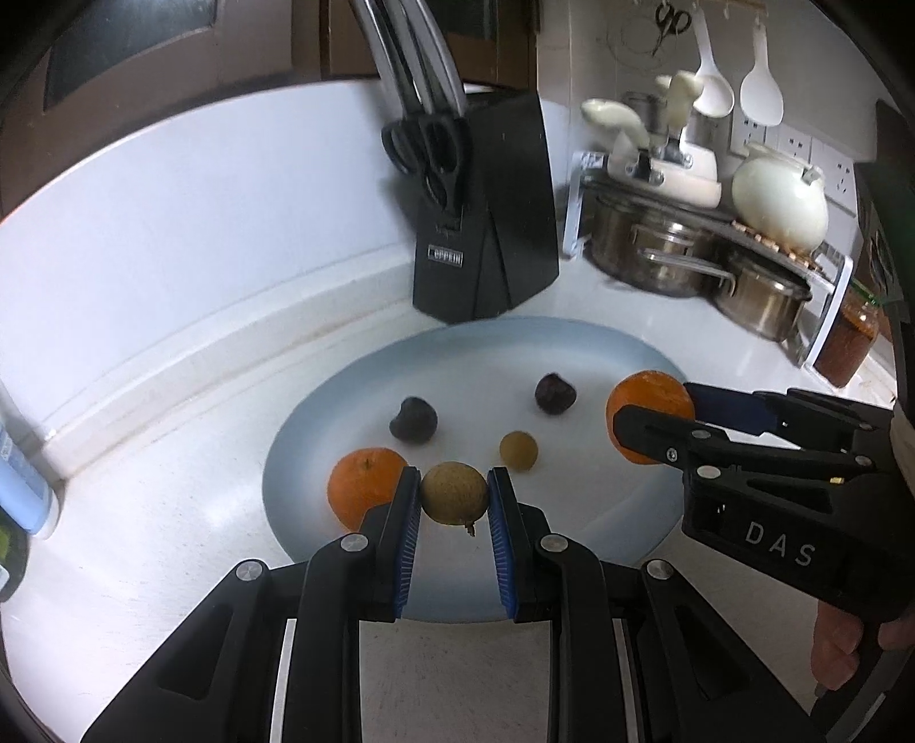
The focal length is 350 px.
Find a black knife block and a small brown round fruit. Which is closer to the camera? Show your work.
Black knife block: pixel (481, 262), depth ≈ 28.7 cm
Small brown round fruit: pixel (519, 450), depth ≈ 20.1 cm
Depths: 20.1 < 28.7
Closer: small brown round fruit
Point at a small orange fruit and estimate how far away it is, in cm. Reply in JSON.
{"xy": [363, 478], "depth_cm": 16.0}
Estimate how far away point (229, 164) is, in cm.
19.9
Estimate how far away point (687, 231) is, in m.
0.345
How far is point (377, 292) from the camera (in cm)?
35.7
